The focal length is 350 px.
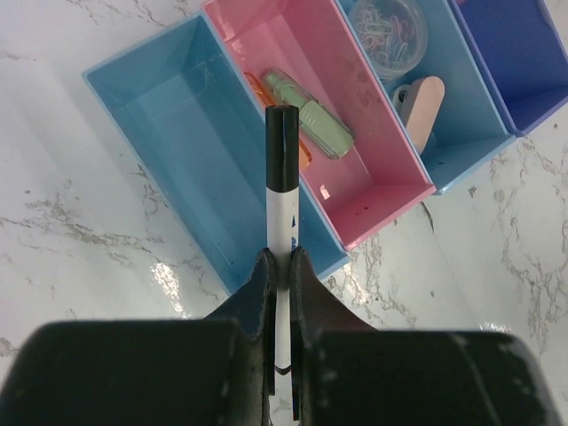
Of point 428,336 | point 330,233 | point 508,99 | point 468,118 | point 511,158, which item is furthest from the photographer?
point 511,158

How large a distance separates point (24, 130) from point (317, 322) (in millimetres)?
259

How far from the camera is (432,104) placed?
0.26 m

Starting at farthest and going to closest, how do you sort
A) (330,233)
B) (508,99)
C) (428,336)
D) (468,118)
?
(508,99)
(468,118)
(330,233)
(428,336)

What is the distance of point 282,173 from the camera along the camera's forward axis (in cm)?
12.9

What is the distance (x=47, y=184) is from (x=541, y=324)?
0.46 m

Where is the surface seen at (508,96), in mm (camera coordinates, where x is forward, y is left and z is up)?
(307, -196, 105)

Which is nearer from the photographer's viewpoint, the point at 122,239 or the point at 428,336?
the point at 428,336

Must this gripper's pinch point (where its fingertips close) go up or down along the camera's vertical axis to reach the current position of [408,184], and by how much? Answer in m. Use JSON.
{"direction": "up", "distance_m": 0.040}

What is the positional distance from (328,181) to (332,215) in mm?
28

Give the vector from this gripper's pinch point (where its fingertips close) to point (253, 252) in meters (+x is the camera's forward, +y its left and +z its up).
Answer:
(0.125, 0.026, -0.012)

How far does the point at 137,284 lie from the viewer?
25.8cm

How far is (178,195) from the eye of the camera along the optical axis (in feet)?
0.85

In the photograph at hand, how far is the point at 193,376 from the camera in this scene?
0.102 feet

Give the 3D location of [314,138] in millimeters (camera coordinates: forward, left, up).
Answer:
(271, -20, 59)

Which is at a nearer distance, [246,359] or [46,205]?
[246,359]

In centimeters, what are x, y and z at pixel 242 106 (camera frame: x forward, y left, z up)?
(23.3, 3.1, 7.2)

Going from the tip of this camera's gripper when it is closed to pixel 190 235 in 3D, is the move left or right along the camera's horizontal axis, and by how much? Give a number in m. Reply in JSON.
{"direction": "left", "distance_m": 0.055}

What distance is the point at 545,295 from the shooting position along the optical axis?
1.160 ft

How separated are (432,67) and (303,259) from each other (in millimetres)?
215

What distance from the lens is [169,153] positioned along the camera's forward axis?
0.26 m

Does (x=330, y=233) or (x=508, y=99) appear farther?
(x=508, y=99)

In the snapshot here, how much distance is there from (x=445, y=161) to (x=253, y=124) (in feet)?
0.50

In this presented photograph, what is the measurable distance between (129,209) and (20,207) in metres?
0.07

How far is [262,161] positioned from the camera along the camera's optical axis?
10.71 inches

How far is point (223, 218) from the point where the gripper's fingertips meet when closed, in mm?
128

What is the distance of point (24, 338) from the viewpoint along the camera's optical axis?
24.2 cm
